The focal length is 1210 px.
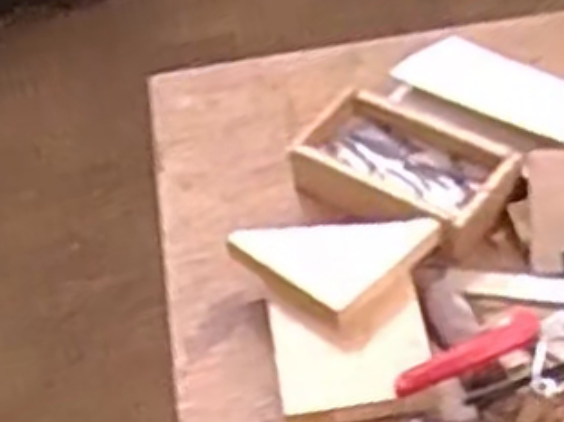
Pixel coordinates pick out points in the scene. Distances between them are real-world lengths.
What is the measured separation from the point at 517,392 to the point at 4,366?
3.660 feet

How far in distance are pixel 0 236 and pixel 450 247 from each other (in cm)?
120.5

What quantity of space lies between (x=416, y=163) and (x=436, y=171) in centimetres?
1.5

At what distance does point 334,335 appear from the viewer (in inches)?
29.72

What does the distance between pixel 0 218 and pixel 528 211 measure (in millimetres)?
1235

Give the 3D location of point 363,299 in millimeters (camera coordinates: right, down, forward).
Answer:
(52, 56, 762)

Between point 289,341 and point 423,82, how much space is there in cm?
23.5

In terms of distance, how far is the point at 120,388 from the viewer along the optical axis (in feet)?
5.465

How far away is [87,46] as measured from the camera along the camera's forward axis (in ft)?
6.706

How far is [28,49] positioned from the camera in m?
2.033

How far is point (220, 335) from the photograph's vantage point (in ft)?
2.555

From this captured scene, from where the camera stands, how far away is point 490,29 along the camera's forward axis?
0.959 metres

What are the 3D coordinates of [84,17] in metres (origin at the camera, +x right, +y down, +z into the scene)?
(-0.320, -0.315, 2.047)

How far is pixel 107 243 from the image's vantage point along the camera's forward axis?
1.829 metres

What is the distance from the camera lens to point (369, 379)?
71.7cm

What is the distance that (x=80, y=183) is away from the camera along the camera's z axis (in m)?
1.906

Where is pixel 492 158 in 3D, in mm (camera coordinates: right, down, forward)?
(142, -36, 816)
